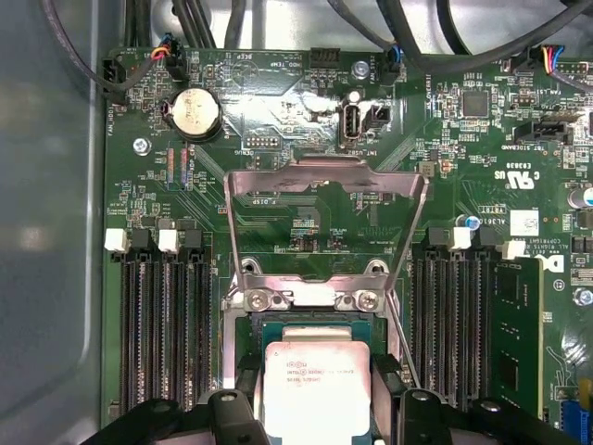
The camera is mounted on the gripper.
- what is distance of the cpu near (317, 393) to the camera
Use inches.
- Approximately 5.8 in.
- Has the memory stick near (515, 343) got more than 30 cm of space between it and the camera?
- No
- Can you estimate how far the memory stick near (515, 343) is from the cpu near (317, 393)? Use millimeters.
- Roughly 80 mm in a straight line.
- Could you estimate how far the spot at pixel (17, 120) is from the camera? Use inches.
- Around 4.4 in.
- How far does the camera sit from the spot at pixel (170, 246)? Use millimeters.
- 141 mm, roughly.
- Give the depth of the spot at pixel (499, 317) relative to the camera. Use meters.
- That's 0.151 m.
